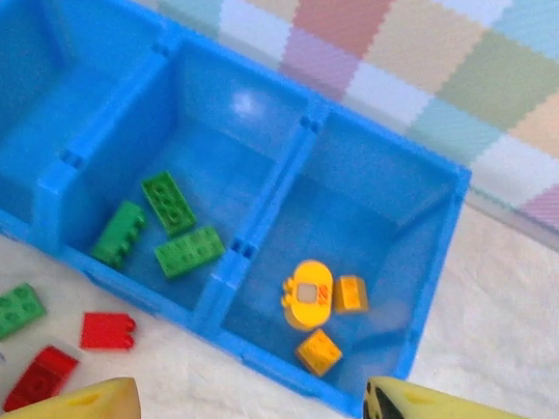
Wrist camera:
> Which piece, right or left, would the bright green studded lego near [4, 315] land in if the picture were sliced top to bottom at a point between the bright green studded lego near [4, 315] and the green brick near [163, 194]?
left
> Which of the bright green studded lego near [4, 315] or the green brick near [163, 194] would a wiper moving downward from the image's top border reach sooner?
the green brick
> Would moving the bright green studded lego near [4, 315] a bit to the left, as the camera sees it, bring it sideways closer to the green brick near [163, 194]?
no
